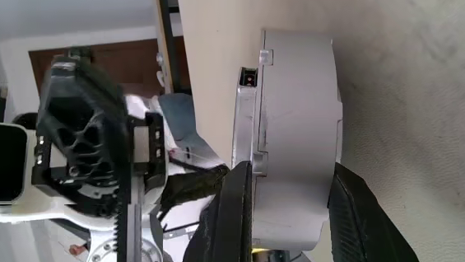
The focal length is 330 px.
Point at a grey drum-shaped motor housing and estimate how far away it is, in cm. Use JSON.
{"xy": [287, 120], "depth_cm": 9.0}
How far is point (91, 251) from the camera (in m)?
0.262
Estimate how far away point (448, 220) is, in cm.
11.6
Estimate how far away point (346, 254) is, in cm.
7.6
